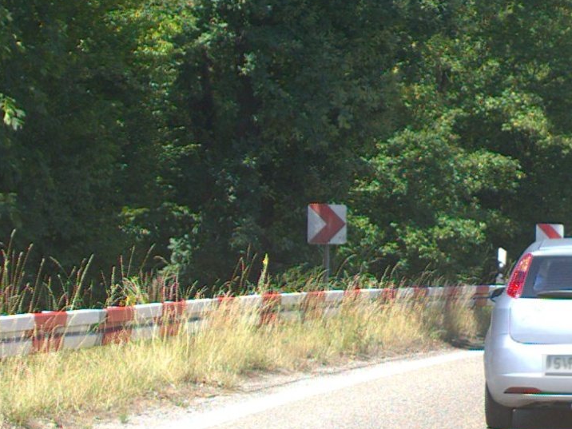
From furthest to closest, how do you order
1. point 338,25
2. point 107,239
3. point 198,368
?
1. point 338,25
2. point 107,239
3. point 198,368

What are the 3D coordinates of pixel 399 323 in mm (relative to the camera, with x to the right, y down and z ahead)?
(1353, 1304, 32684)

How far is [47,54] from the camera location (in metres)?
27.7

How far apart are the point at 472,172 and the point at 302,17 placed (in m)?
20.2

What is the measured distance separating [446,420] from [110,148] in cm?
1056

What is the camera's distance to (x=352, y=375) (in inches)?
1018

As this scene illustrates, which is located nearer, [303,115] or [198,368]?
[198,368]

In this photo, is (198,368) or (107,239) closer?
(198,368)

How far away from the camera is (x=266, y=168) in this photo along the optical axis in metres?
35.8

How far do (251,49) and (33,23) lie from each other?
42.5 feet

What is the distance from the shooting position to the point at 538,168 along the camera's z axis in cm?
6864

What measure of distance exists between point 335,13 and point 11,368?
17613 mm

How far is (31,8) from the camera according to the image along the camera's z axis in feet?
87.7

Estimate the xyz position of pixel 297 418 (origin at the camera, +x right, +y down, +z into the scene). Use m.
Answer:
(0.08, 1.50, 20.28)

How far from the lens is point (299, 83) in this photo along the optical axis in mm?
35108

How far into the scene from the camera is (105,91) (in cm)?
3016

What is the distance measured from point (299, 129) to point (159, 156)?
3882 millimetres

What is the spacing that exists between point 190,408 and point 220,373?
2941 mm

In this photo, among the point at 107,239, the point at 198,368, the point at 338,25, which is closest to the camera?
the point at 198,368

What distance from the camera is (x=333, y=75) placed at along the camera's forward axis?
3582 centimetres

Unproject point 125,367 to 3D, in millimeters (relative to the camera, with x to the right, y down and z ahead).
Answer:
(-1250, 1187, 21384)

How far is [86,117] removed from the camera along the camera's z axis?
97.2 ft
